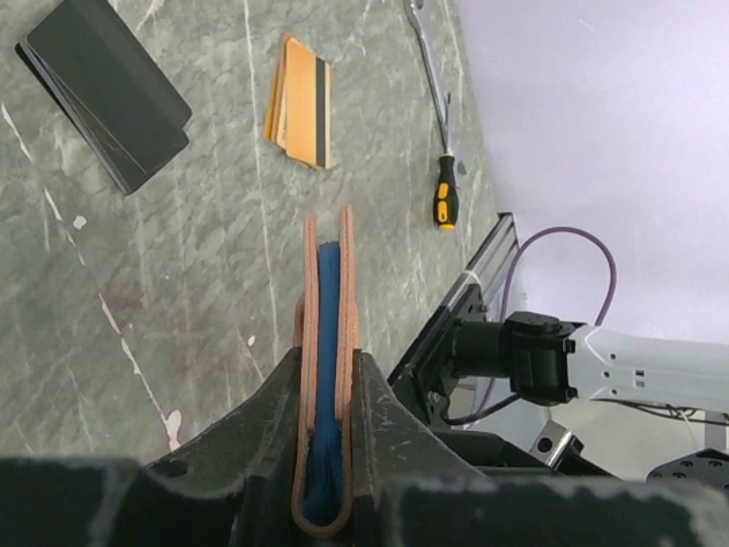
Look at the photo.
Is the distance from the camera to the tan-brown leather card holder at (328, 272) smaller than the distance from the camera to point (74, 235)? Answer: yes
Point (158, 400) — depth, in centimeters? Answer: 33.0 centimeters
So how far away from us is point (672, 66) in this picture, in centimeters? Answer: 68.8 centimeters
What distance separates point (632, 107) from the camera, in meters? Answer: 0.730 meters
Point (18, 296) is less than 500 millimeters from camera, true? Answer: yes
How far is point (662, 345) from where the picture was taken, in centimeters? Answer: 52.3 centimeters
